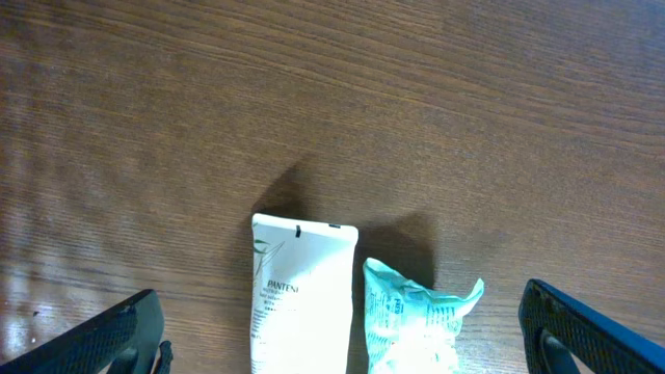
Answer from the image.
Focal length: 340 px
[request] Image-space vertical direction needed to move the tube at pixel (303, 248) onto the pale green pouch: up or down?
[reply] down
[request] Is the tube to the left or right of the pale green pouch in the image?
[reply] left
[request] Does moving the gripper forward 2 in result in the fingertips passing the tube? Yes or no?
[reply] no
